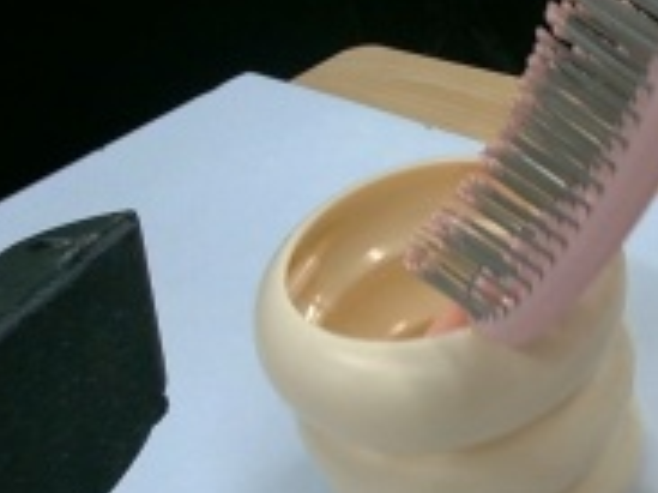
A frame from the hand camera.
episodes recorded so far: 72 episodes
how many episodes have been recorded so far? 72 episodes
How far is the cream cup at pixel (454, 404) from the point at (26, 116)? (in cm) 106.7
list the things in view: hairbrush, cream pot, pale blue board, wooden surface, dark gripper finger
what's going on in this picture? a pink hairbrush with grey bristles is at the opening of a cream, rounded pot on a pale blue surface, with a dark gripper finger at the left.
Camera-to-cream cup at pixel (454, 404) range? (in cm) 17.8
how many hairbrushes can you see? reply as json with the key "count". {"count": 1}
